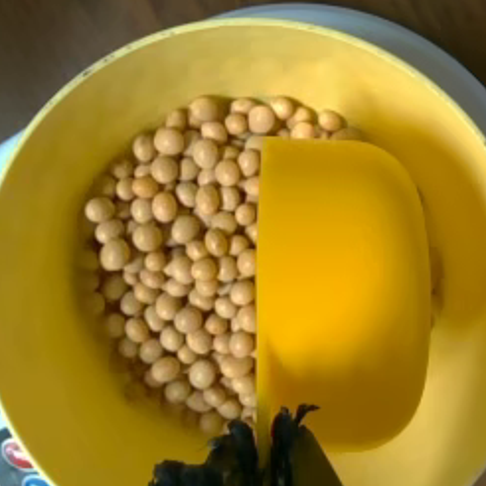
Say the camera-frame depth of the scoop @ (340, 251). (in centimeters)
Its depth is about 11.9 cm.
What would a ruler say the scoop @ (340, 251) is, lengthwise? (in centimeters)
6.0 cm or so.
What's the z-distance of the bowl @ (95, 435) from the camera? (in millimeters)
Roughly 158 mm from the viewpoint.
